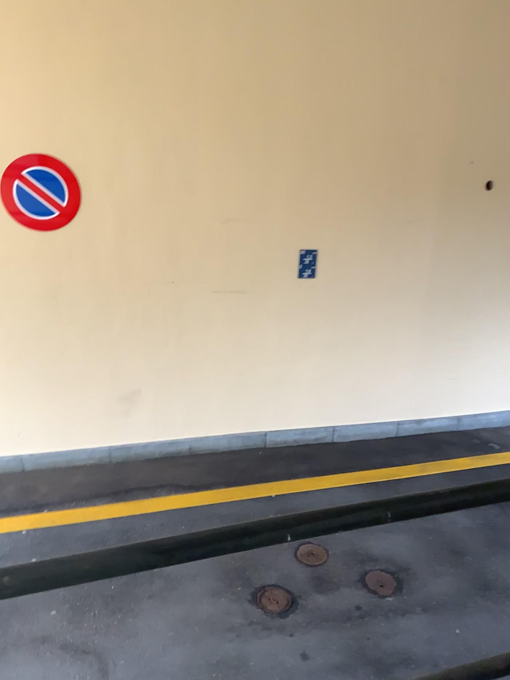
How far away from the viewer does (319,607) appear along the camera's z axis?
3213mm

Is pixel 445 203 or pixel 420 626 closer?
pixel 420 626

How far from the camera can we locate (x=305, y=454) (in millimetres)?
4787

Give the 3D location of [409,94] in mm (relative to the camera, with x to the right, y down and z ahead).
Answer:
(1128, -1794, 4186)

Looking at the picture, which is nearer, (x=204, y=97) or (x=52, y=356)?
(x=204, y=97)

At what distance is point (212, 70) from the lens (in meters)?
3.80

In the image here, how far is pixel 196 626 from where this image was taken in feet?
10.0

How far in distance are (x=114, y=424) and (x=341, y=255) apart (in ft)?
7.17

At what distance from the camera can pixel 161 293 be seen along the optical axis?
422 cm

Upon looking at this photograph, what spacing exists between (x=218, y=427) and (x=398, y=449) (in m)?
1.53

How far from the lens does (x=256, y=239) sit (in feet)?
14.0

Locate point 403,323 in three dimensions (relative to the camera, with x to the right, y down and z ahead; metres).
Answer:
(1.24, -0.14, 4.80)

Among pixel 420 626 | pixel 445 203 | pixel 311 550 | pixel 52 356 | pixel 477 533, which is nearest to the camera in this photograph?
pixel 420 626

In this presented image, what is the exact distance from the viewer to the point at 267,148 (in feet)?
13.3

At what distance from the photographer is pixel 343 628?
121 inches

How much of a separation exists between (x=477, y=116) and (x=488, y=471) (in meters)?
4.03

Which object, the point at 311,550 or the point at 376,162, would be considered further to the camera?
the point at 376,162

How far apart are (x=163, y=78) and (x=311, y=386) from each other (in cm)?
257

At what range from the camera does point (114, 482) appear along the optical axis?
430cm

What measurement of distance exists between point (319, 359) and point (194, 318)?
111 cm

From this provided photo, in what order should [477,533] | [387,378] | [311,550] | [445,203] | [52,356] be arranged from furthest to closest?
[387,378], [445,203], [52,356], [477,533], [311,550]

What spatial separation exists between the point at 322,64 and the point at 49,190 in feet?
6.72

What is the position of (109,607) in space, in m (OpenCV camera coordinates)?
(-0.79, 1.44, 3.15)
